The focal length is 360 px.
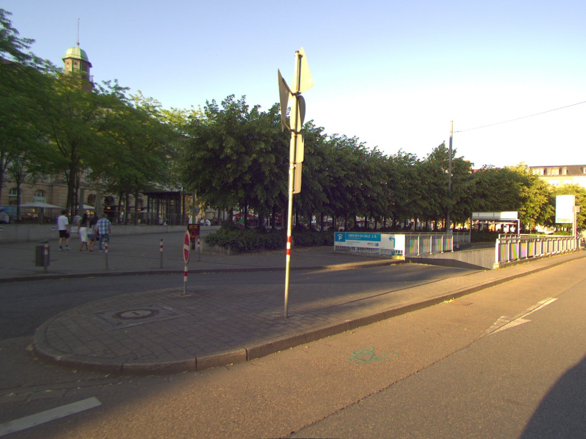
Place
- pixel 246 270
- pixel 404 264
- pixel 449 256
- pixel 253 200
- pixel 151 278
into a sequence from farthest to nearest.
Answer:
pixel 449 256, pixel 253 200, pixel 404 264, pixel 246 270, pixel 151 278

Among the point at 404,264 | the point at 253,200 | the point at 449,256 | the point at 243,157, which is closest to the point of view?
the point at 404,264

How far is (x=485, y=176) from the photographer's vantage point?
34375 millimetres

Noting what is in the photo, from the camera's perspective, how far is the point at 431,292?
26.2 ft

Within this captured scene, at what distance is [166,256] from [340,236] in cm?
845

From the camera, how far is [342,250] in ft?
59.9

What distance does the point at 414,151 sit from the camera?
3196cm

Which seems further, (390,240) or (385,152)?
(385,152)

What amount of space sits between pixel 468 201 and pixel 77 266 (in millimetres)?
31650

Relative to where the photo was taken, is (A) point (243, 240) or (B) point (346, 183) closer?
(A) point (243, 240)

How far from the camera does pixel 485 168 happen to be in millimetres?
36695

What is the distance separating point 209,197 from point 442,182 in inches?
885

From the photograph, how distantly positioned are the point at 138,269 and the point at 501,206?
35998 millimetres

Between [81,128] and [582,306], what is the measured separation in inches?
1122

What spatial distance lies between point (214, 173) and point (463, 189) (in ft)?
81.3

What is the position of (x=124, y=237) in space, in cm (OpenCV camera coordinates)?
(-1088, 113, 2369)

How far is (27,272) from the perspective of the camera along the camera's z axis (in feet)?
34.4

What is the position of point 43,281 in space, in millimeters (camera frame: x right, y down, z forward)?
(-6395, 1538, 9437)

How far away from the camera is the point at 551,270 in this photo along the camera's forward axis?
13068 mm

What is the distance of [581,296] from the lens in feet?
27.1

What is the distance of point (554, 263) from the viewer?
51.7 feet

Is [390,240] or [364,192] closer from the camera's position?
[390,240]

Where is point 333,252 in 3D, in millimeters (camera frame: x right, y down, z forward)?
(1929, 1537, 17203)
